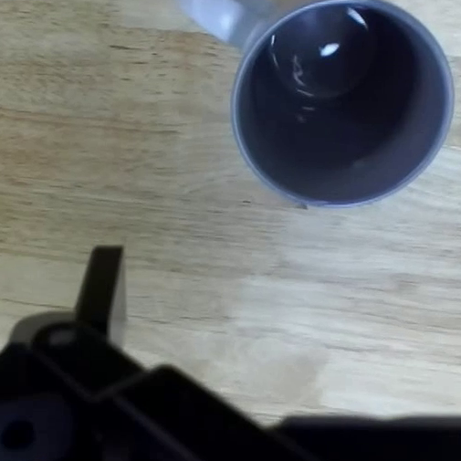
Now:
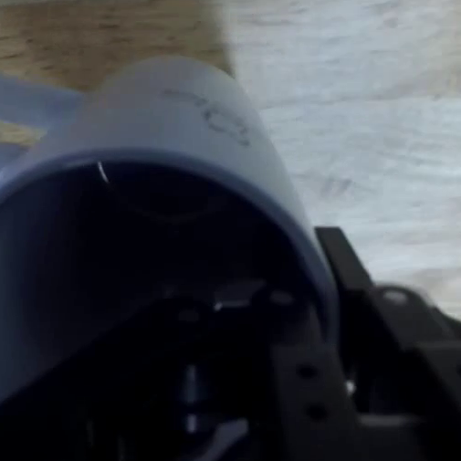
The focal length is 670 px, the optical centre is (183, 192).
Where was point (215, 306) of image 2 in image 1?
on the gripper
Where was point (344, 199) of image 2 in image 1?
[353, 208]
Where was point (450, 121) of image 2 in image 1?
[438, 165]
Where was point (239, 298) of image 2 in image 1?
on the gripper
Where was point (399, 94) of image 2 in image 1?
hidden
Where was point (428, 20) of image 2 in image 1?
hidden
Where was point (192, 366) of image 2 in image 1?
on the gripper
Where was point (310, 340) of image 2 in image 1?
on the gripper
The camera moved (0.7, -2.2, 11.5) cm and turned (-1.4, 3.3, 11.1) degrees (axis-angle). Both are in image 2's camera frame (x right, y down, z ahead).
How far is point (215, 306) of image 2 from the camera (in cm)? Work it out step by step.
Match in image 1: it moves with the camera, so can't triangulate
Estimated depth ≈ 12.9 cm
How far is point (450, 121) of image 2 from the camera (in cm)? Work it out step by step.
Match in image 1: (438, 165)
Lens distortion: small
Corrected for the turn = (438, 165) rotated by (1.4, -3.3, -11.1) degrees = (384, 105)
Disparity in x = 384 − 450 = -66 px
Pixels from centre = 384 − 183 = 201 px
Depth = (focal length × move right − pixels from centre × move ahead) ÷ disparity = (670 × 0.7 − 201 × 11.5) ÷ (-66) = (469 − 2311.5) ÷ (-66) = -1842.5 ÷ (-66) = 27.9 cm
